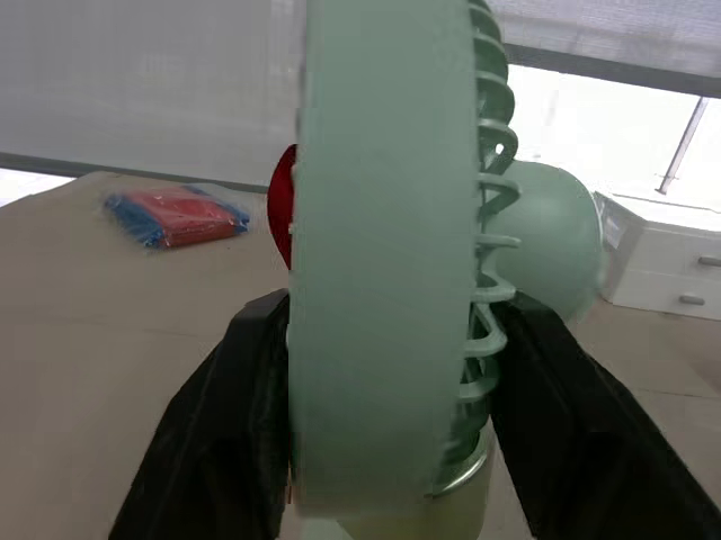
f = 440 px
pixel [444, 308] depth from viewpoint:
2.4 in
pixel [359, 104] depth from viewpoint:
2.4 in
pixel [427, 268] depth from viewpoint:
2.4 in
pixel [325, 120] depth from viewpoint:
2.4 in
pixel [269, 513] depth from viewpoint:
2.4 in
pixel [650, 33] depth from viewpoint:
28.1 in
